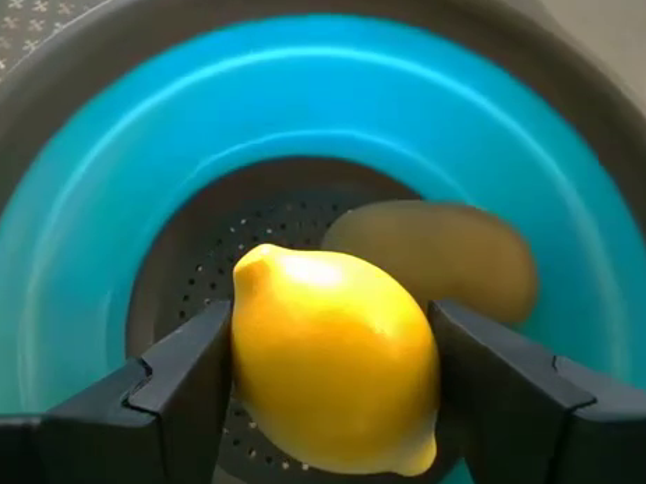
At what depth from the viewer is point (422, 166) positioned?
174mm

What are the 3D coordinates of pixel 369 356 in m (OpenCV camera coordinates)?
(0.009, 0.022, 0.086)

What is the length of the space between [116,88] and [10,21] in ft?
0.409

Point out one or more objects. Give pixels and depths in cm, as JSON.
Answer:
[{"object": "lemon", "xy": [336, 357], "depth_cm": 8.5}, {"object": "blue bowl", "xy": [49, 239], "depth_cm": 11.8}, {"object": "brownish fruit", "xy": [452, 253], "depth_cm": 13.7}]

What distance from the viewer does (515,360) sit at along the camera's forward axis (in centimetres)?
7.4

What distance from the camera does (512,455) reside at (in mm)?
73

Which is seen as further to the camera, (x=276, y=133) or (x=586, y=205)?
(x=276, y=133)

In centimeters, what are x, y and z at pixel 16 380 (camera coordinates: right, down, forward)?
(-7.6, 3.4, 10.6)

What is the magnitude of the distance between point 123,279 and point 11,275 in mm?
42

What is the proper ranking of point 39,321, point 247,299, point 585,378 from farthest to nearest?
point 39,321 → point 247,299 → point 585,378

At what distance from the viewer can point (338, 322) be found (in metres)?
0.087

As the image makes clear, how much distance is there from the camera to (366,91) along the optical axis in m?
0.159

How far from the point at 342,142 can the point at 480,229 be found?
65 mm

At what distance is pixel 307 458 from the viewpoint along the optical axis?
0.298 ft

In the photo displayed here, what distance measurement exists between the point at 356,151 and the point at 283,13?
0.060 metres

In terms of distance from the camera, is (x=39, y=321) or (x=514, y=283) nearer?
(x=39, y=321)

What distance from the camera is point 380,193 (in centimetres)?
18.8

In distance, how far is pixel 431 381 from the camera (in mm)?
92
